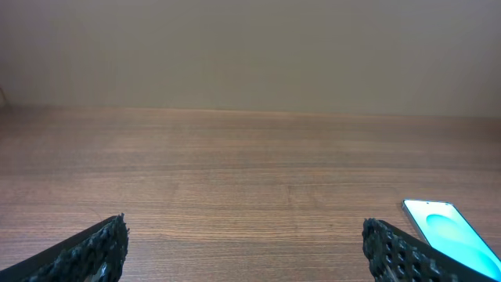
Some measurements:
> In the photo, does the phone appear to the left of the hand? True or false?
False.
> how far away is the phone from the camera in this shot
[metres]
0.320
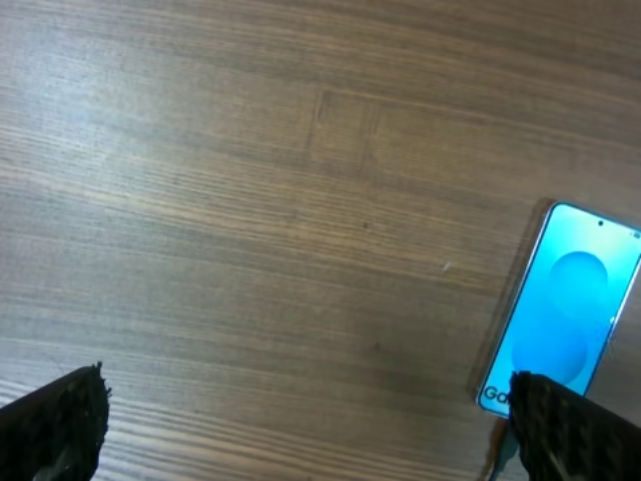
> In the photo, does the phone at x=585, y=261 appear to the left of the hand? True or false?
False.
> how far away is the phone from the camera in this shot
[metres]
0.281
